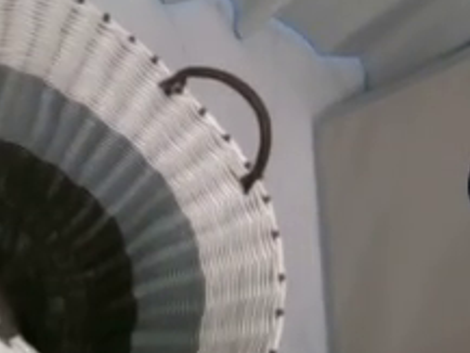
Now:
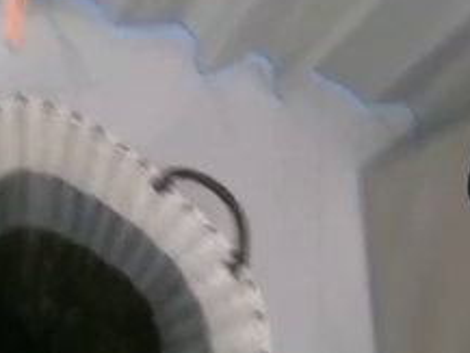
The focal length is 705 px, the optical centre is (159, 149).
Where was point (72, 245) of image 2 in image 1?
[37, 162]
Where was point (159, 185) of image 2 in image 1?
[169, 85]
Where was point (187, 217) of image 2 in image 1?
[195, 124]
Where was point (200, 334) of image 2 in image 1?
[189, 260]
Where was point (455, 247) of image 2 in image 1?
[415, 197]
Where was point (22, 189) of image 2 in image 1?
out of view
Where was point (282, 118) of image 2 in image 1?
[240, 59]
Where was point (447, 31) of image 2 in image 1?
out of view
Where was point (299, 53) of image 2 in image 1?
out of view
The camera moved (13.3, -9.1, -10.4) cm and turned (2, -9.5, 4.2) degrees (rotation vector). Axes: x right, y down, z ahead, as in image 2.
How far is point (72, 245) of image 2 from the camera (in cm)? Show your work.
Match in image 1: (37, 162)
Lens distortion: small
With the camera's turn undone = (37, 162) rotated by (-2, 9.5, -4.2) degrees = (157, 191)
Shift in x = 157 - 72 = 85 px
Pixels from centre = 157 - 159 = -2 px
Depth = (focal length * move right - pixels from centre * move ahead) / shift = (705 * 13.3 - (-2) * (-10.4)) / 85 = (9376.5 - 20.8) / 85 = 9355.7 / 85 = 110.1 cm
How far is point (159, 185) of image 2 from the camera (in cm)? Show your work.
Match in image 1: (169, 85)
Lens distortion: small
With the camera's turn undone = (169, 85) rotated by (-2, 9.5, -4.2) degrees = (283, 104)
Shift in x = 283 - 159 = 124 px
Pixels from centre = 283 - 159 = 124 px
Depth = (focal length * move right - pixels from centre * move ahead) / shift = (705 * 13.3 - 124 * (-10.4)) / 124 = (9376.5 - (-1289.6)) / 124 = 10666.1 / 124 = 86.0 cm
